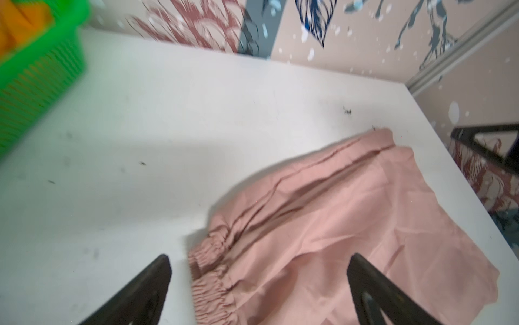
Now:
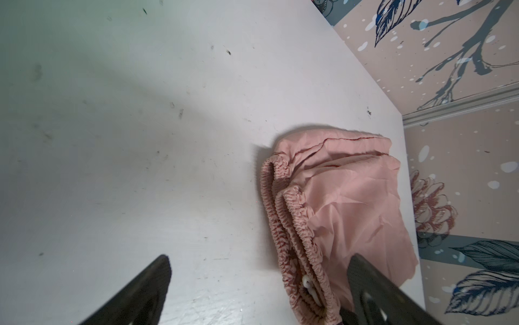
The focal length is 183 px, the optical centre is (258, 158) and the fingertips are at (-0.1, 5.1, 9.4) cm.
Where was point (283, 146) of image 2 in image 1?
[218, 220]
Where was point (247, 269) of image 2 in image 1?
out of view
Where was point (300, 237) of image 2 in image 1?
out of view
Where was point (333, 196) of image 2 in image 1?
[289, 253]
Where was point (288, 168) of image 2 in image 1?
[223, 245]
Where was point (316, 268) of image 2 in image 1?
out of view
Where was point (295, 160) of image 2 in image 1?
[233, 230]
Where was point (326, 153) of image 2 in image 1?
[283, 197]
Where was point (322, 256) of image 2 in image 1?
out of view
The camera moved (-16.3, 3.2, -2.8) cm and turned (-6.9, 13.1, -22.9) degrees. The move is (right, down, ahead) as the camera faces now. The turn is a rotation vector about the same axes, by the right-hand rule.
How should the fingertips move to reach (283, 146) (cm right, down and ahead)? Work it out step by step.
In image 1: (218, 220)
Lens distortion: small
Corrected for the turn = (218, 220) rotated by (6.9, -13.1, 22.9) degrees = (155, 171)
Shift in x = 155 - 283 = -128 px
Pixels from centre = 155 - 258 = -103 px
Depth = (focal length * move right - pixels from centre * move ahead) / shift = (183 * (-16.3) - (-103) * (-2.8)) / (-128) = (-2982.9 - 288.4) / (-128) = -3271.3 / (-128) = 25.6 cm
Right of the camera = (x - centre x) * depth / focal length = (283 - 258) * 25.6 / 183 = 3.5 cm
Down from the camera = (y - centre y) * depth / focal length = (146 - 158) * 25.6 / 183 = -1.7 cm
From the fingertips = (right, down, depth) - fingertips = (3.5, -1.7, 25.6) - (-0.1, 5.1, 9.4) = (3.6, -6.8, 16.2) cm
Between the fingers? no
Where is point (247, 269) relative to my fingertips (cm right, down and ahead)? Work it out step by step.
In image 1: out of view, so can't triangulate
Depth ≈ 20.9 cm
Right of the camera ≈ -1.3 cm
Down from the camera ≈ 11.9 cm
From the fingertips = (right, down, depth) - fingertips = (-1.3, 11.9, 20.9) - (-0.1, 5.1, 9.4) = (-1.2, 6.8, 11.5) cm
Between the fingers? no
